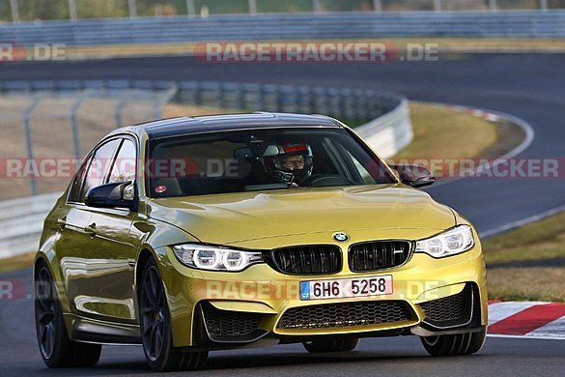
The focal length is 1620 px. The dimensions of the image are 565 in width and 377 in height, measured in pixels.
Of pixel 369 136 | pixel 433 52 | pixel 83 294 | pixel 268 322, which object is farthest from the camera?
pixel 433 52

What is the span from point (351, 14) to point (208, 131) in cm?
3987

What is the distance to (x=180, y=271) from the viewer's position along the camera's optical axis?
8871 mm

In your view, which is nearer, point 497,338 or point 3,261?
point 497,338

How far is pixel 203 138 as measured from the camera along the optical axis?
10.1 metres

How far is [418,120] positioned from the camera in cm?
3636

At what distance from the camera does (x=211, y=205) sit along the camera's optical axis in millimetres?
9338

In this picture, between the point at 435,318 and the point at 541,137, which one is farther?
the point at 541,137

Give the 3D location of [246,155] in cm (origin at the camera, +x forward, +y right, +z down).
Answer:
(994, -22, -20)

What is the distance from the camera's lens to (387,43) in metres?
48.6

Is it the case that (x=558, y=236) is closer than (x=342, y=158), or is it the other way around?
(x=342, y=158)

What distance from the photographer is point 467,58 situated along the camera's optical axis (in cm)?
4482

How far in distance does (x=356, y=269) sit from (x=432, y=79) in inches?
1341

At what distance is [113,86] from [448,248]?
112ft

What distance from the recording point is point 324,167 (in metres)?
10.1

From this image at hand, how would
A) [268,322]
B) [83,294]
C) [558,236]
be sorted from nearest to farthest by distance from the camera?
[268,322], [83,294], [558,236]

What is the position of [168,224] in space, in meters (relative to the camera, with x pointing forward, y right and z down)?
(9.20, -0.65, 0.21)

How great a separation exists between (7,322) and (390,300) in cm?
791

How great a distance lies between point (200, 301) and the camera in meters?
8.81

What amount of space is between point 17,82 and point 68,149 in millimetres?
12659

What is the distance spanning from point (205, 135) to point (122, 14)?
49505 millimetres

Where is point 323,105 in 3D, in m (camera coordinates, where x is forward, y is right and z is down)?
(38.74, 0.97, -1.97)

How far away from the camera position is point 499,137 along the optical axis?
3233 cm
